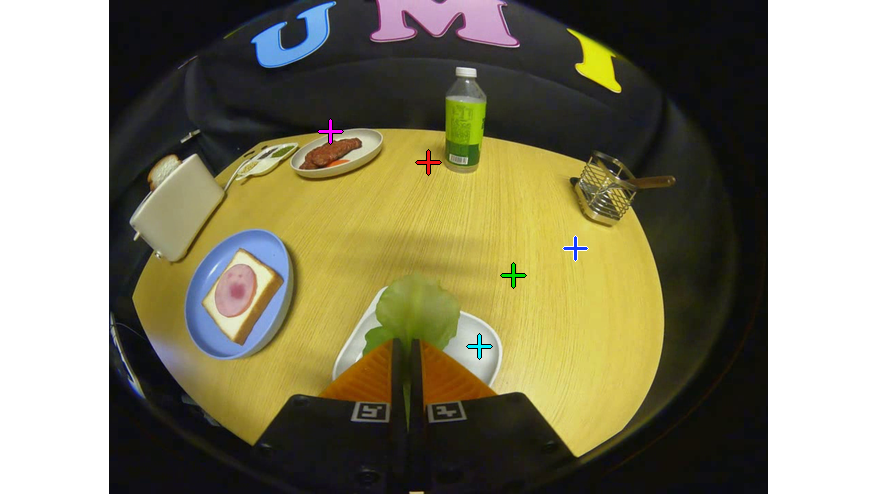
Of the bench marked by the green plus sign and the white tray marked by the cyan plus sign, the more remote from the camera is the bench.
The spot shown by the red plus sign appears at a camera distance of 400 millimetres.
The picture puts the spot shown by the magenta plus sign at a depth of 539 millimetres.
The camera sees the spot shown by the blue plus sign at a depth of 288 millimetres.
